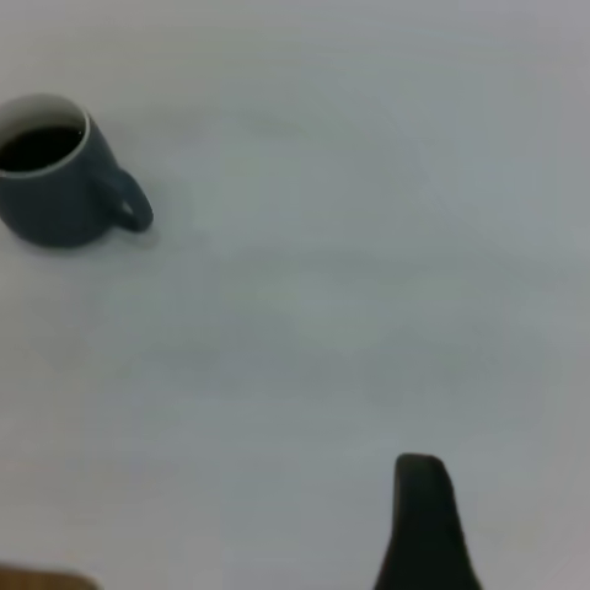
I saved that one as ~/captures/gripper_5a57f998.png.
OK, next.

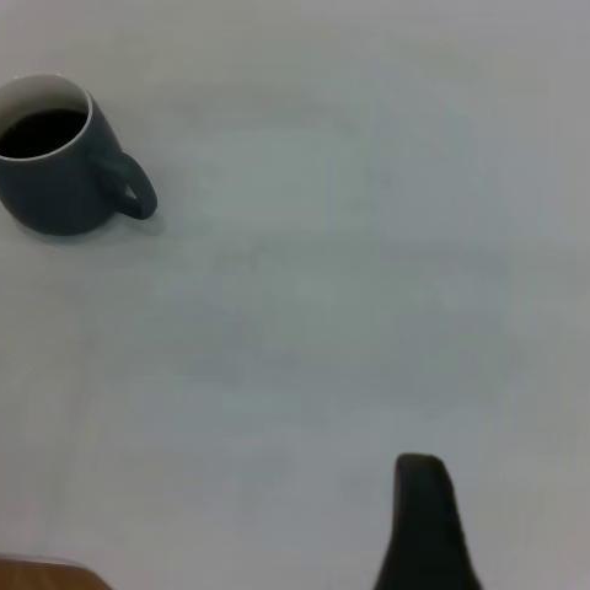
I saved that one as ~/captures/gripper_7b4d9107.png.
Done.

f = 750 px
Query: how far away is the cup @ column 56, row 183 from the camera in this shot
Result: 51.2 centimetres
